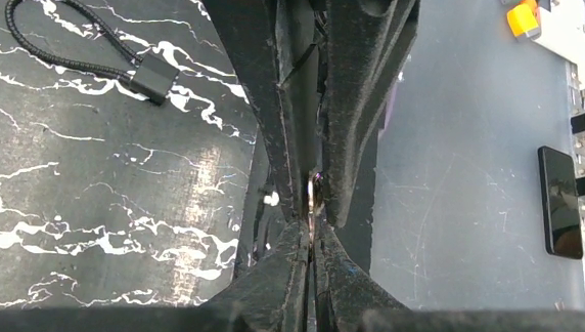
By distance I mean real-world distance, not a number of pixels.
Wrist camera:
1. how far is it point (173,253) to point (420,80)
~0.373 m.
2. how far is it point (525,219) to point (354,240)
~0.291 m.
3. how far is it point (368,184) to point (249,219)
~0.145 m.
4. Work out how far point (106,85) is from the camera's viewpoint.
~0.388 m.
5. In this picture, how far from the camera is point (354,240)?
~0.458 m.
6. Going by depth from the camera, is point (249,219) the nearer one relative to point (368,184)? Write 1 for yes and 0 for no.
1
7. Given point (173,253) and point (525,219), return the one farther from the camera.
Point (525,219).
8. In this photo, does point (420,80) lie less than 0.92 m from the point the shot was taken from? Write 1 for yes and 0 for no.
1
